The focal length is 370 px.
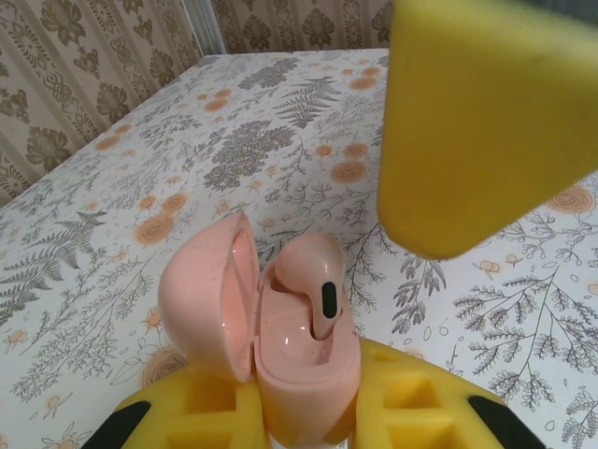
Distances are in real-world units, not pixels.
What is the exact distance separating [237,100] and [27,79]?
0.976ft

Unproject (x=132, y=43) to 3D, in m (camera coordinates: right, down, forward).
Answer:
(-0.309, -0.330, 0.655)

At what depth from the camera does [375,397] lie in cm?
6.3

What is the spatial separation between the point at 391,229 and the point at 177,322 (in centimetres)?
4.0

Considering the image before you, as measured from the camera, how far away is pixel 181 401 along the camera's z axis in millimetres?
63

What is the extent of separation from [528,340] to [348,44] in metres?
0.638

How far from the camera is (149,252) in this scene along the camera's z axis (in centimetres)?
37.2

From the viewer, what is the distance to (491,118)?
0.044 meters

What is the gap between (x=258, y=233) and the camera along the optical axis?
0.360 m

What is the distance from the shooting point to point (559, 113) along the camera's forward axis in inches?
1.58

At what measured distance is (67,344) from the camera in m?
0.307

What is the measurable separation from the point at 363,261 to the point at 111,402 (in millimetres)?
220

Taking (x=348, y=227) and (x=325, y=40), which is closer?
(x=348, y=227)

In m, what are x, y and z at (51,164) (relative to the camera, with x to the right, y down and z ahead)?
(-0.388, -0.094, 0.558)

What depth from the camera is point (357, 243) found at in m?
0.326

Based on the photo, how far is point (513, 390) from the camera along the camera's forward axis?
0.218 meters

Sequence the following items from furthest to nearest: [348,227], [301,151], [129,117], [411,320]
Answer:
[129,117] → [301,151] → [348,227] → [411,320]

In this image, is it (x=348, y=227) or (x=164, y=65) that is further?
(x=164, y=65)

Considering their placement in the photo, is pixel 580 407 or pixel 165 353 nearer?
pixel 580 407

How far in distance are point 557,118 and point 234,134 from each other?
1.650 feet

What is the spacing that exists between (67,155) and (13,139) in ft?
0.253

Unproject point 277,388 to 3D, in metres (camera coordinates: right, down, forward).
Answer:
(-0.004, 0.028, 0.062)

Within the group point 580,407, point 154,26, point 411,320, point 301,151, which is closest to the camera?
point 580,407
